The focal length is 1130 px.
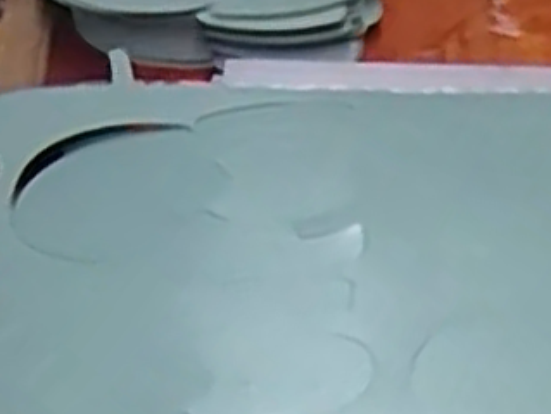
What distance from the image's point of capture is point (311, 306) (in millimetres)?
586

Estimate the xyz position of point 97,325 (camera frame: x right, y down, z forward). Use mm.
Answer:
(-92, 61, 585)

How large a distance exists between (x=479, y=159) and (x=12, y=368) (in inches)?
11.10

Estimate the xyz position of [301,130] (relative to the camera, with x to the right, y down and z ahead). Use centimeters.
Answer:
(1.5, -4.4, 65.6)

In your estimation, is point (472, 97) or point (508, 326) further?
point (472, 97)

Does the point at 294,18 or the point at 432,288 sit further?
the point at 294,18

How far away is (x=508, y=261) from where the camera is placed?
60.3cm

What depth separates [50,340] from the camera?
0.58 m

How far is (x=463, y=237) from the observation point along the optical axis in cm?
61.3

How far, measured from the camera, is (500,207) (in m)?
0.62

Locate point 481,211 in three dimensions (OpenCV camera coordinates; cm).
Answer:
(11.3, 0.2, 62.3)

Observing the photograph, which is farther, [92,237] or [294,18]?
[294,18]

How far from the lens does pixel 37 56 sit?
2.432 feet

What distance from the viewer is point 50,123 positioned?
0.67 meters

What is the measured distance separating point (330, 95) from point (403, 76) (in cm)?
5.0

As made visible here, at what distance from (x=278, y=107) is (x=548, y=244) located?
175mm

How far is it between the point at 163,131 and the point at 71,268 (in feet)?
0.34

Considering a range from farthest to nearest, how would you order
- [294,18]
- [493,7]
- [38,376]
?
[493,7] → [294,18] → [38,376]

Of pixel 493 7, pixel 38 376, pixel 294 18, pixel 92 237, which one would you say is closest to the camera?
pixel 38 376

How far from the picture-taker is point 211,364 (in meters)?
0.56

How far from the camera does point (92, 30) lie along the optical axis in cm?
75.6

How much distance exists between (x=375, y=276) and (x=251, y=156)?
106mm

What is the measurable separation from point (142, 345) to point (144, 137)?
14.7 cm
